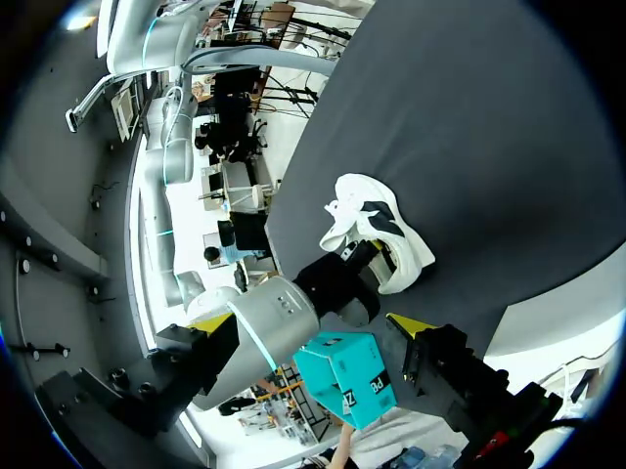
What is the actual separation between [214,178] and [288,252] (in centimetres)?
304.8

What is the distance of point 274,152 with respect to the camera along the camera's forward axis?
293.2 centimetres

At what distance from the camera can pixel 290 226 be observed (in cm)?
91.5

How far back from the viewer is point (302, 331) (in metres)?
0.209

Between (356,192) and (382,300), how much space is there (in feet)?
0.900

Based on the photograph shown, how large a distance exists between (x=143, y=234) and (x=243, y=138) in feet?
8.050

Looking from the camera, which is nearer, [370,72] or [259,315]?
[259,315]

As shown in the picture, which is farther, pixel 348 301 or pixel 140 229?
pixel 140 229

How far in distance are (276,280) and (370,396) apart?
19.94 inches

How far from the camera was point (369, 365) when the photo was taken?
1.618ft

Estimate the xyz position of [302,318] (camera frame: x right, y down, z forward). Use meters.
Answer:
(-0.009, 0.085, 0.211)

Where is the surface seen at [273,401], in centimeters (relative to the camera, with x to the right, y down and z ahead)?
(-60.6, 258.1, 250.8)

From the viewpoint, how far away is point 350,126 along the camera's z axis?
0.451 meters

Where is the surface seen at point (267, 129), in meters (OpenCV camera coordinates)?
(-0.721, -1.805, 3.001)

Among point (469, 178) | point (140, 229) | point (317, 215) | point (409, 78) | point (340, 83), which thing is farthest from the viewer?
point (140, 229)

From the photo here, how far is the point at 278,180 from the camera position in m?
3.008

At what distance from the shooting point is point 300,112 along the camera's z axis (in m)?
2.046

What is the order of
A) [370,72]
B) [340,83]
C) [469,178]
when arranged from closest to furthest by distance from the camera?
[469,178] → [370,72] → [340,83]

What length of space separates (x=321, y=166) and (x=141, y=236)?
3.692 m

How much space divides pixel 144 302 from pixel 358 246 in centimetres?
345.7

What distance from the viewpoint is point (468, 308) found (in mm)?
279

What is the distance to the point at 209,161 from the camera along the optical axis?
3370 millimetres

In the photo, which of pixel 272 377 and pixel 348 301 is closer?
pixel 348 301
